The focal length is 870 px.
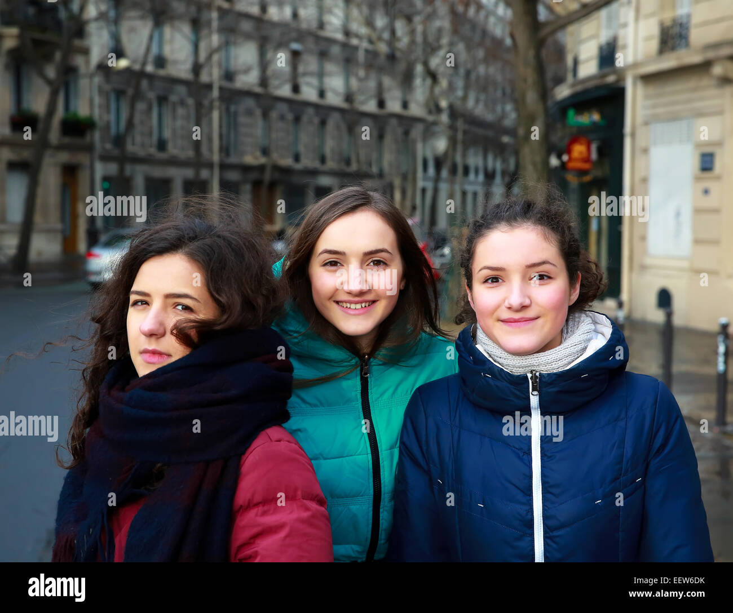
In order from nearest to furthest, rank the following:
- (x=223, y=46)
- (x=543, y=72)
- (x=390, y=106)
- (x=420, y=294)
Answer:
1. (x=420, y=294)
2. (x=543, y=72)
3. (x=223, y=46)
4. (x=390, y=106)

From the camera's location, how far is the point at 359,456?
2.57 m

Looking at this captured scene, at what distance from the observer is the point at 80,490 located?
2.36 m

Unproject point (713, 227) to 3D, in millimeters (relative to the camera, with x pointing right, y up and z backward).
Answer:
(6094, 1381, -15211)

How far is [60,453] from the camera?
20.6 feet

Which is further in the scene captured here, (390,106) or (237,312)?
(390,106)

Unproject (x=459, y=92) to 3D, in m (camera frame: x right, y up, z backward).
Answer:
(4.69, 10.78, -43.53)

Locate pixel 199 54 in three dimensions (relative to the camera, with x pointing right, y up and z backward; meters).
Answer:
(-7.76, 11.75, -40.34)

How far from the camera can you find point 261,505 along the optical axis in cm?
202

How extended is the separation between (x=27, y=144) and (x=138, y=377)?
102 feet

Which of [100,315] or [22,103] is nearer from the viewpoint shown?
[100,315]

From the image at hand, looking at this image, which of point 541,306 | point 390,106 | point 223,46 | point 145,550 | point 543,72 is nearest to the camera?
point 145,550

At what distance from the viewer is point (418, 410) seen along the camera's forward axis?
2596 mm

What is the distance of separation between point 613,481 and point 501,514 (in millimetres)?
313

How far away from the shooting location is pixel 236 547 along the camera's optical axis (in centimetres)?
205

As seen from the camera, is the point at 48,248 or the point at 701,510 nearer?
the point at 701,510

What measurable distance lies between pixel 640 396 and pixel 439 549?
0.72 m

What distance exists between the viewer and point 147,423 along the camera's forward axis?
212cm

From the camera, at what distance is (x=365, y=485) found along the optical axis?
2.57 meters

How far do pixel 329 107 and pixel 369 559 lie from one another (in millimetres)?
47678

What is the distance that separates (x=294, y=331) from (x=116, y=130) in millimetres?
36483

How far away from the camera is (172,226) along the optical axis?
7.85ft

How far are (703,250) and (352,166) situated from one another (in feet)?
115
